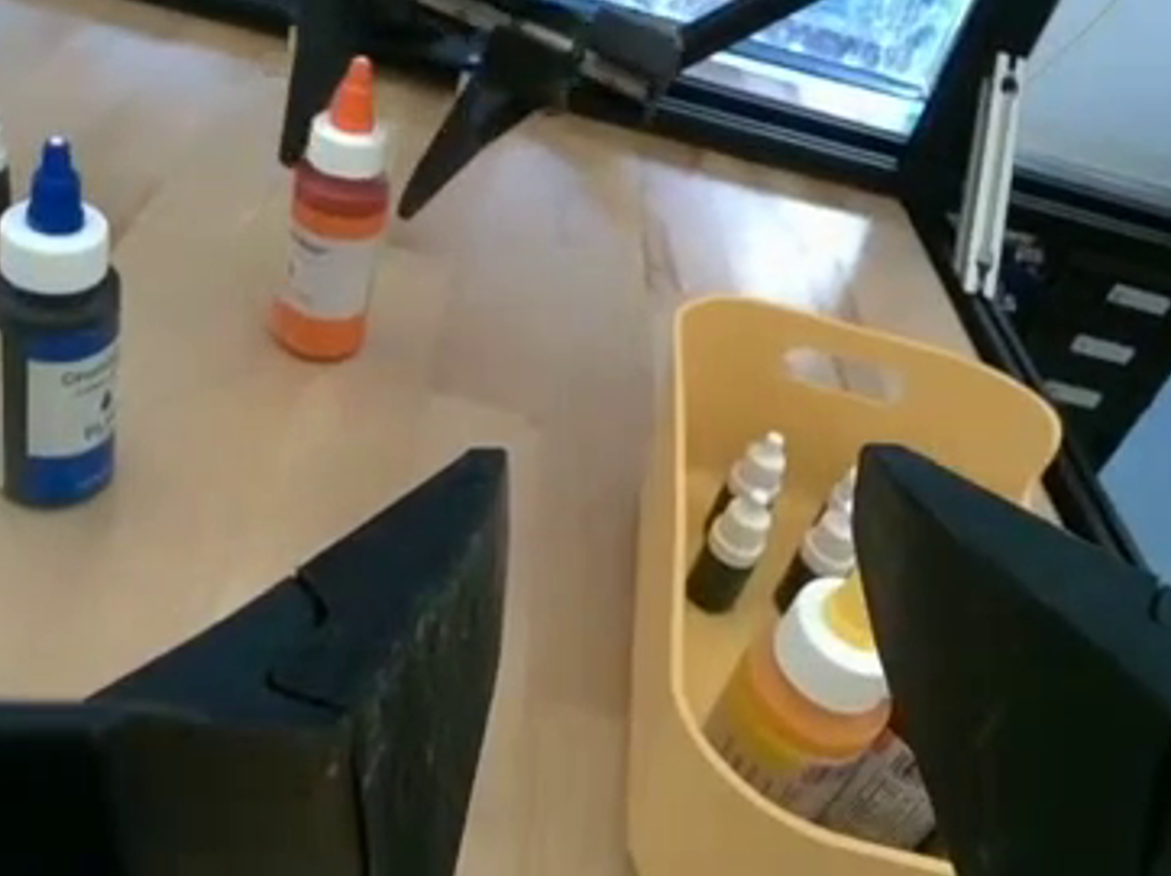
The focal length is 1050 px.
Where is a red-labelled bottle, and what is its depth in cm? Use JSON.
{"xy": [341, 172], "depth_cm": 37.2}
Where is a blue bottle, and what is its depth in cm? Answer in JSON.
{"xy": [53, 286], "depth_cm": 28.1}
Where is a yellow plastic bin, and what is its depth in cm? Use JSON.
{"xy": [710, 832], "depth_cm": 23.7}
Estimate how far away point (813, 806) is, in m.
0.25
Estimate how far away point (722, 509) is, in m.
0.39
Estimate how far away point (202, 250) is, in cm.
45.8
